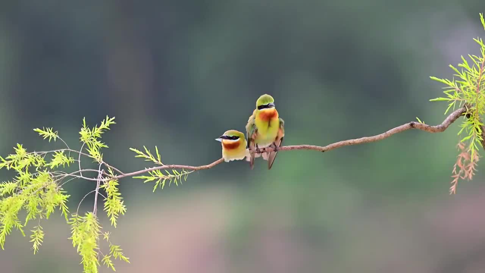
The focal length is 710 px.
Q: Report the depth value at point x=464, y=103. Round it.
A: 1.5m
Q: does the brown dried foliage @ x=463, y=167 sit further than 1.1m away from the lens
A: yes
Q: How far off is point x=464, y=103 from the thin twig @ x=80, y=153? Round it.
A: 0.8m
